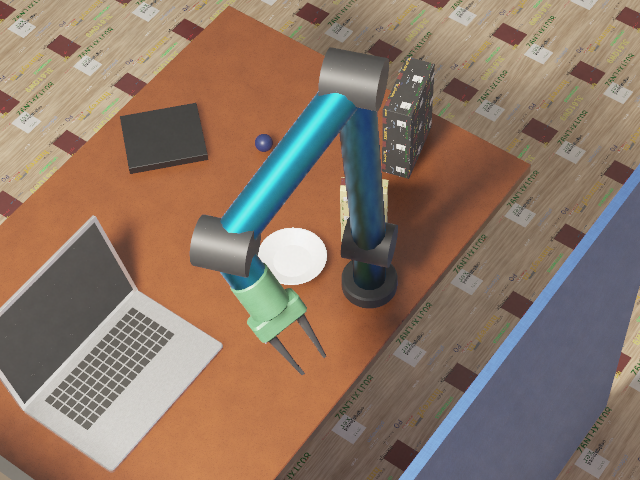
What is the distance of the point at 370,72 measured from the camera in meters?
2.266

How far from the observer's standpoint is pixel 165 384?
2838 millimetres

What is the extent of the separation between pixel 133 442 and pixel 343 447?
0.969m

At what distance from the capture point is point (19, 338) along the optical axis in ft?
9.066

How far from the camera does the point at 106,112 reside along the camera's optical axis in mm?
4286

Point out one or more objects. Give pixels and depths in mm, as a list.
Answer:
- laptop (96, 350): 2886 mm
- box (163, 138): 3184 mm

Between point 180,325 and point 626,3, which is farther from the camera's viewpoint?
point 626,3

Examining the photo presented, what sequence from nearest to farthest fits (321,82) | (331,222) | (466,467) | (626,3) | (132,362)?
(321,82)
(466,467)
(132,362)
(331,222)
(626,3)

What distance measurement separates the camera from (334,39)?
4.430 meters

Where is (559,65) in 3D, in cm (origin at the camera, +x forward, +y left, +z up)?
(434.5, -71.5, 52.1)

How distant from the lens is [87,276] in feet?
9.370

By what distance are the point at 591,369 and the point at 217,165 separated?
94.4 centimetres

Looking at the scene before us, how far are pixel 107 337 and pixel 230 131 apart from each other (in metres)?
0.582

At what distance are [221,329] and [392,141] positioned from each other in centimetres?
53.5

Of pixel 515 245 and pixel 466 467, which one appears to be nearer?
pixel 466 467

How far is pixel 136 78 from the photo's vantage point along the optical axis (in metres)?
4.360

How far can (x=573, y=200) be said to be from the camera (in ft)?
13.303

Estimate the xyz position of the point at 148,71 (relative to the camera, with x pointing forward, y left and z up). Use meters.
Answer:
(4.375, 0.516, 0.507)
